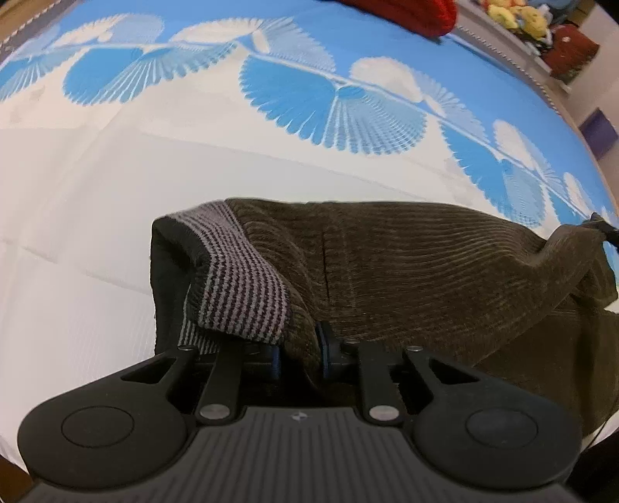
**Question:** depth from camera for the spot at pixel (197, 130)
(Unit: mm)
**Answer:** 261

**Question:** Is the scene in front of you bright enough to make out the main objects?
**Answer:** Yes, the scene is well lit and the main objects are easy to make out.

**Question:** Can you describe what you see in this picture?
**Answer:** A dark brown ribbed garment or cloth with a grey knitted edge is bunched up at a black gripper, above a white and blue surface with a fan-like pattern.

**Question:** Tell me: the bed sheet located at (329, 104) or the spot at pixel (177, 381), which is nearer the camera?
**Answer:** spot at pixel (177, 381)

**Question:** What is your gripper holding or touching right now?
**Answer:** A dark brown ribbed cloth

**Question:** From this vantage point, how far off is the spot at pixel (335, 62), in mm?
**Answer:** 378

